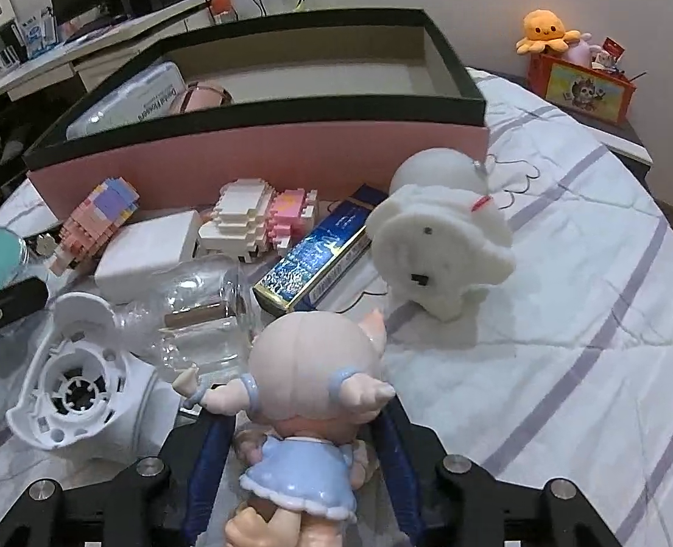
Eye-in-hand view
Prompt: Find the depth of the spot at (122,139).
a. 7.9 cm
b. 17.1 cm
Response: b

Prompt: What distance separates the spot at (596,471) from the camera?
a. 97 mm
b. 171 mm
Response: a

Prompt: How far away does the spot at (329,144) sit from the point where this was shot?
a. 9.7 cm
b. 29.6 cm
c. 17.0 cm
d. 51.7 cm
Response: c

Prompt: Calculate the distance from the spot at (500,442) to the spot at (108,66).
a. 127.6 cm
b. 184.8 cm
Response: a

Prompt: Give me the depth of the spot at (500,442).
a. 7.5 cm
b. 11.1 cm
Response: b

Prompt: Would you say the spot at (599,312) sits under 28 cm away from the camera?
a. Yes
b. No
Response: a

